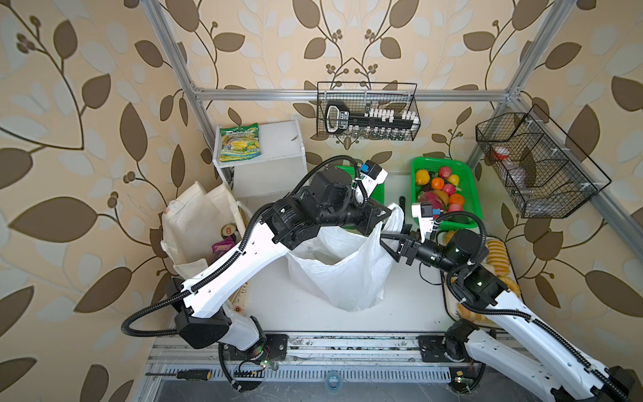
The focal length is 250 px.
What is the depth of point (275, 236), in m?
0.41
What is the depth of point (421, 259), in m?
0.58
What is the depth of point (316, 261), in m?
0.63
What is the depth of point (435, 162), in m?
1.17
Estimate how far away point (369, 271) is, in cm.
65.6
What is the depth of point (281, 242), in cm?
40.5
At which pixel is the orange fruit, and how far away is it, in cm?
(437, 183), 110.6 cm
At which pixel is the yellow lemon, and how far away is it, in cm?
(422, 177), 109.6 cm
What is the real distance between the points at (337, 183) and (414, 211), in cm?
24.6
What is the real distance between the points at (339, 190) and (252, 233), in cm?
16.9
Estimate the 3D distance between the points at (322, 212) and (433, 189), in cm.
80.3
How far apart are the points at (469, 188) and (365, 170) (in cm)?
76.7
